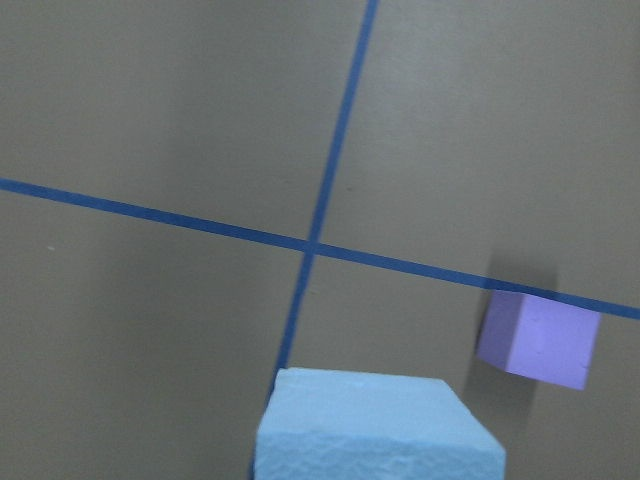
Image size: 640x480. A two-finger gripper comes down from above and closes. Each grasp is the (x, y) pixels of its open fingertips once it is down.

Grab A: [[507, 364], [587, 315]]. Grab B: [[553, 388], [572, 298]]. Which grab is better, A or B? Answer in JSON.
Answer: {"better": "B", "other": "finger_hits_object"}

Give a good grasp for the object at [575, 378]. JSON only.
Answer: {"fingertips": [[520, 281], [544, 391]]}

